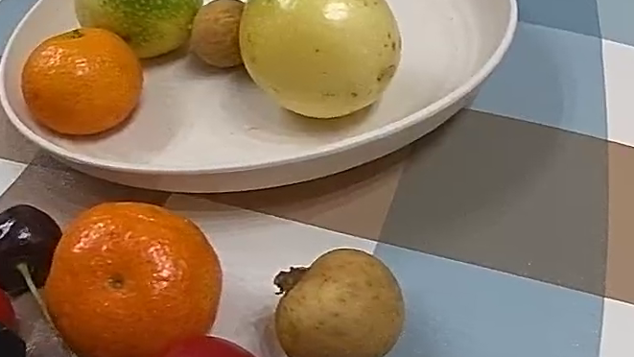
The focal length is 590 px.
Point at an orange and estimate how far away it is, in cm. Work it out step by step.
Location: (131, 284)
Opposite edges: (55, 324), (206, 237)
Span in pixels = √((206 − 55)² + (324 − 237)²) = 174 px
Real span ≈ 4.9 cm
Depth = focal length × real span / span in pixels = 590 × 4.9 / 174 = 16.6 cm
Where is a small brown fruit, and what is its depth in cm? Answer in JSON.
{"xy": [212, 42], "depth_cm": 23.8}
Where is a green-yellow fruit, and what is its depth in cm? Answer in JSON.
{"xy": [318, 34], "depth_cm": 18.7}
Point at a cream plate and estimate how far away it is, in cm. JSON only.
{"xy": [206, 129], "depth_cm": 23.5}
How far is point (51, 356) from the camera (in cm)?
18.2
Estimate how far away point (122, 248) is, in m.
0.154
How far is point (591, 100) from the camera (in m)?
0.216
